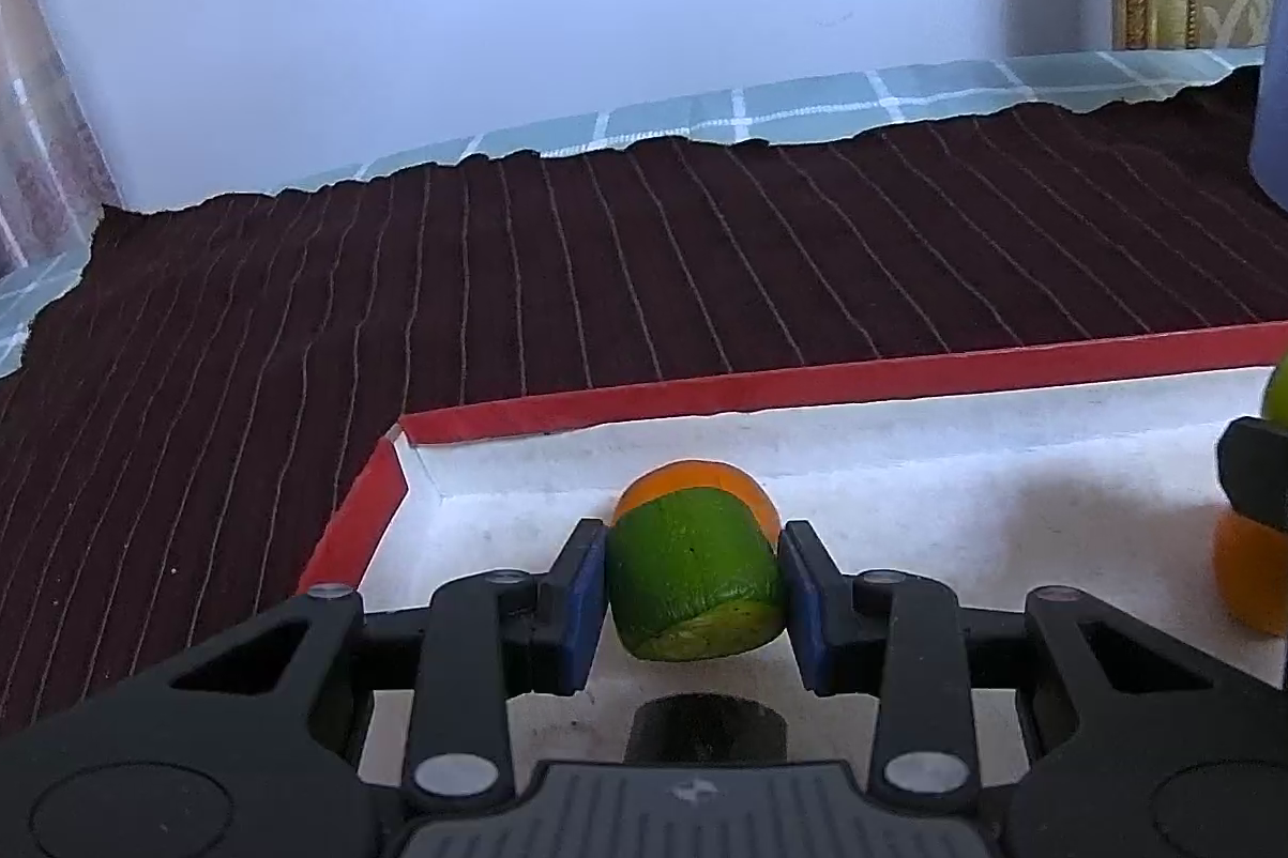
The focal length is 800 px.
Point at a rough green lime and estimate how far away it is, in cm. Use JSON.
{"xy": [692, 569], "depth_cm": 13.2}
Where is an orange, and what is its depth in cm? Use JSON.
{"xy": [1251, 554], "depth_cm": 15.0}
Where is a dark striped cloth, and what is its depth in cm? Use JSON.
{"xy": [145, 487], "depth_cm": 27.9}
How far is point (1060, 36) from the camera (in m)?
0.679
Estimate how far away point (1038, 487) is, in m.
0.209
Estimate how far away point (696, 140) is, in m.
0.430
